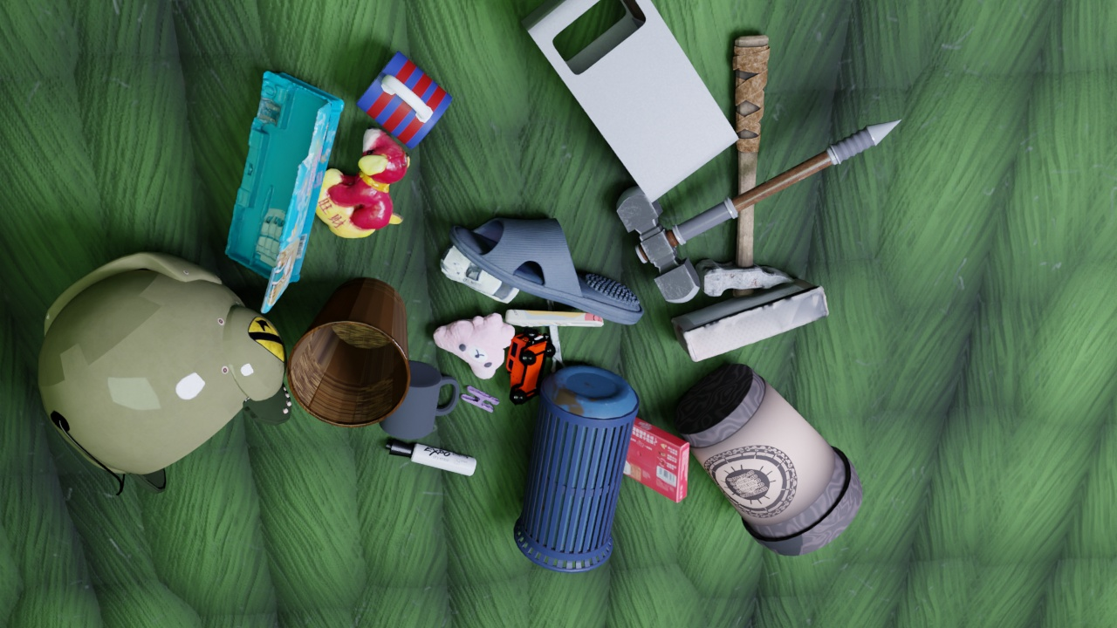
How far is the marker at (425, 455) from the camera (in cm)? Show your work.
Edge pixels: (385, 445), (476, 468)
Actual size across the view ≈ 12.9 cm
Apparent size = √((476 - 385)² + (468 - 445)²) = 94 px
Focal length ≈ 800 px
Distance from the camera = focal length × actual size / apparent size = 800 × 12.9 / 94 = 109.8 cm
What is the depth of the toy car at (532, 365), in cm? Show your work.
Edge pixels: (540, 330), (511, 402)
Actual size across the view ≈ 10.1 cm
Apparent size = √((540 - 511)² + (402 - 330)²) = 78 px
Distance from the camera = focal length × actual size / apparent size = 800 × 10.1 / 78 = 103.6 cm
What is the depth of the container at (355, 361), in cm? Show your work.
Edge pixels: (349, 279), (348, 427)
Actual size across the view ≈ 17.5 cm
Apparent size = √((349 - 348)² + (427 - 279)²) = 148 px
Distance from the camera = focal length × actual size / apparent size = 800 × 17.5 / 148 = 94.6 cm
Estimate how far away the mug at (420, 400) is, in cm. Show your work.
Edge pixels: (432, 366), (397, 439)
Actual size across the view ≈ 10.7 cm
Apparent size = √((432 - 397)² + (439 - 366)²) = 81 px
Distance from the camera = focal length × actual size / apparent size = 800 × 10.7 / 81 = 105.7 cm
